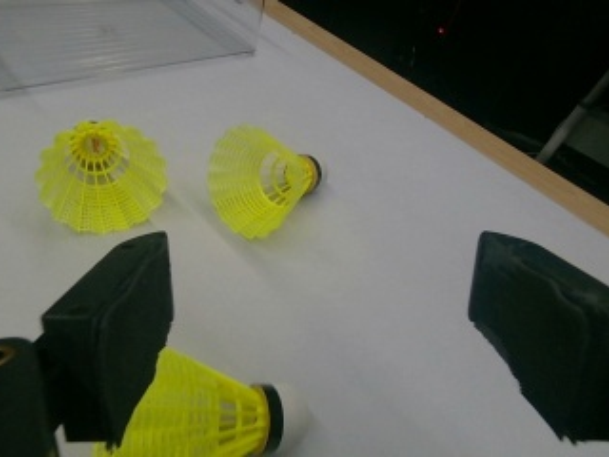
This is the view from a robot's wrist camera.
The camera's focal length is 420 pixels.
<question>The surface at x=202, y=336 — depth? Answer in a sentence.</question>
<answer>Looking through the camera, the surface at x=202, y=336 is about 7.9 inches away.</answer>
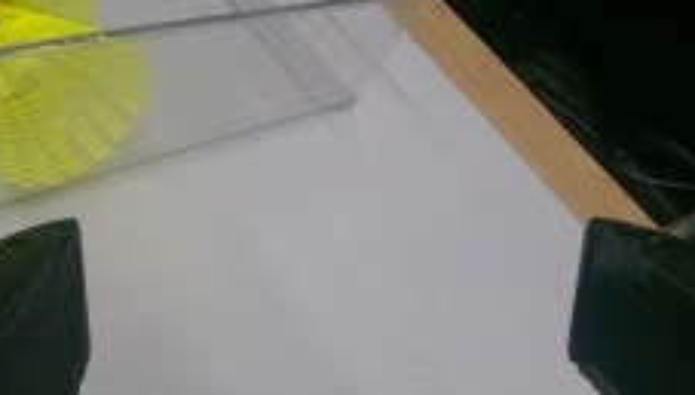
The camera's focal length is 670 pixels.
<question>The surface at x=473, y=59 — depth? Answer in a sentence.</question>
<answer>Looking through the camera, the surface at x=473, y=59 is about 18.7 inches away.</answer>
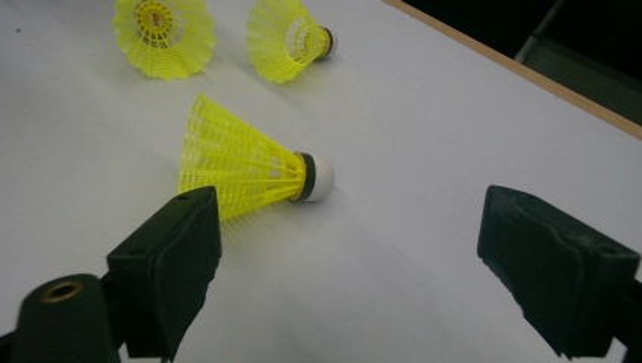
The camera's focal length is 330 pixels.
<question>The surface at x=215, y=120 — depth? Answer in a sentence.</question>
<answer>Looking through the camera, the surface at x=215, y=120 is about 5.9 inches away.</answer>
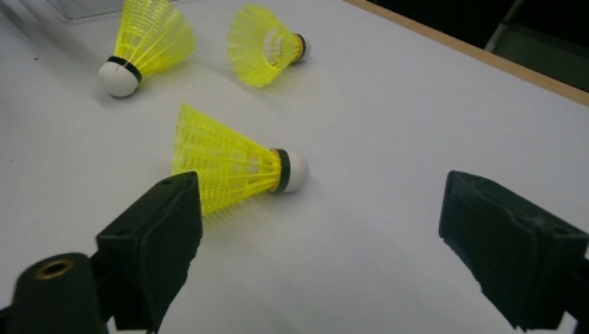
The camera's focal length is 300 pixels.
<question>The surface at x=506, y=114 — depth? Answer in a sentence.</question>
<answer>Looking through the camera, the surface at x=506, y=114 is about 11.6 inches away.</answer>
